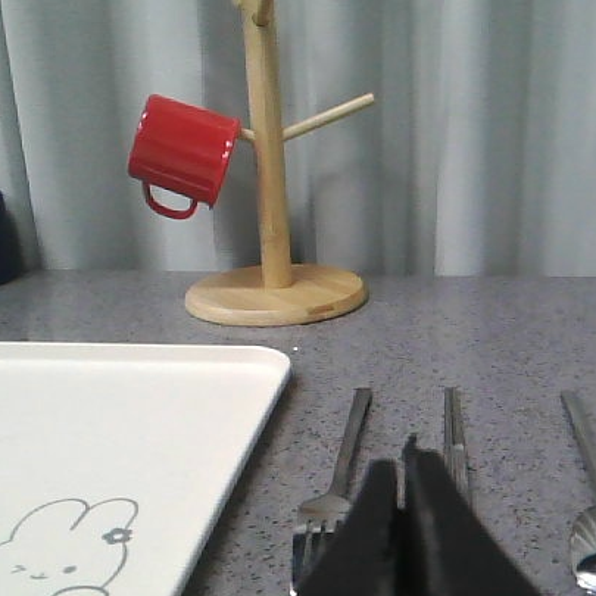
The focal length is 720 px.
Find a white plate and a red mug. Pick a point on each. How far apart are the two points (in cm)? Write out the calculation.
White plate: pixel (84, 464), depth: about 35.4 cm
Red mug: pixel (183, 144), depth: about 52.4 cm
Gap in the image plane: about 19.4 cm
Depth gap = 52.4 - 35.4 = 17.0 cm
Distance = sqrt(gap in the image plane^2 + depth gap^2) = sqrt(19.4^2 + 17.0^2) = 25.8 cm
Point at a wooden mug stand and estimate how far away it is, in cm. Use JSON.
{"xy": [281, 292], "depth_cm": 59.2}
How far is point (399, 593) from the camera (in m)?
0.086
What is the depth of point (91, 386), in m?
0.440
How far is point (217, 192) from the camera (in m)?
0.542
